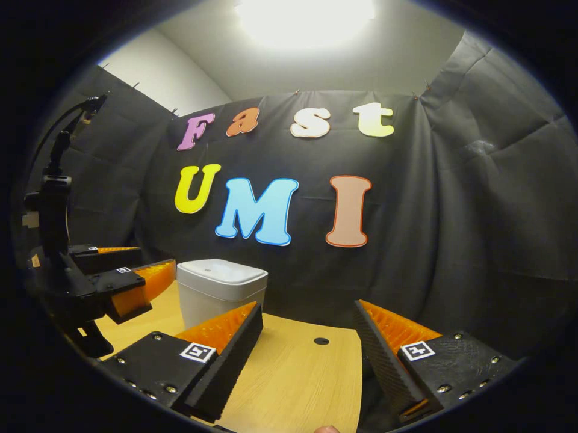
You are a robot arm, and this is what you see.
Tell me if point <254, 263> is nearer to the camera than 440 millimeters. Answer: No
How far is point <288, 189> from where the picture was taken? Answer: Its depth is about 75.5 centimeters.
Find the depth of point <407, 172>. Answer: It's 63.1 centimeters away.
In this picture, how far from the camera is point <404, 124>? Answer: Around 66.1 centimeters.
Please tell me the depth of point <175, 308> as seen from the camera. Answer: 60.4 centimeters or so.
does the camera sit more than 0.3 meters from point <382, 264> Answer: Yes
